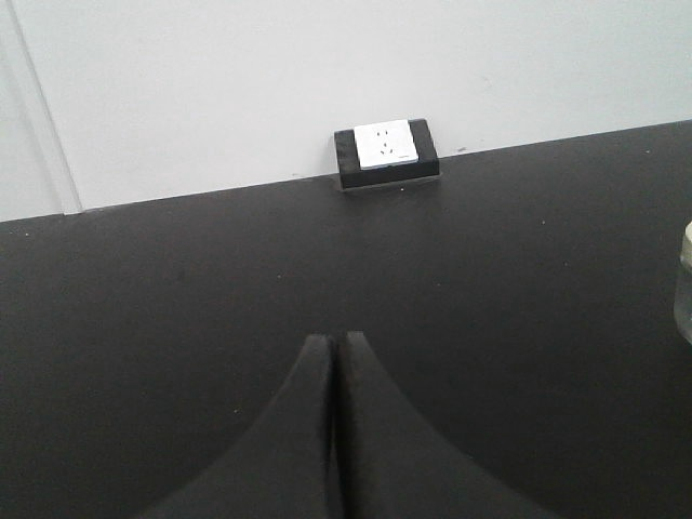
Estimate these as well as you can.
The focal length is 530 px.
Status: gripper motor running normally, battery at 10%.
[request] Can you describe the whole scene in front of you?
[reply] I see a mostly bare black surface meeting a white wall, with a white power outlet in a black block at the back. My dark gripper fingers reach in from the bottom, and a pale, partly see-through object is cut off at the right edge.
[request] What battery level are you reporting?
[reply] My battery is at 10%.
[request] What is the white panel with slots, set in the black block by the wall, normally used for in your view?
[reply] It is a power outlet, used for plugging in electrical devices.
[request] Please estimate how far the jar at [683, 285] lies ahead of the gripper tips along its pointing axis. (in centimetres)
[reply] 23.6 cm
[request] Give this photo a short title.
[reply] Dark Surface Against White Wall
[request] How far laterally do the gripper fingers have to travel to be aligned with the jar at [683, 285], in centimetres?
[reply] right by 25.3 cm
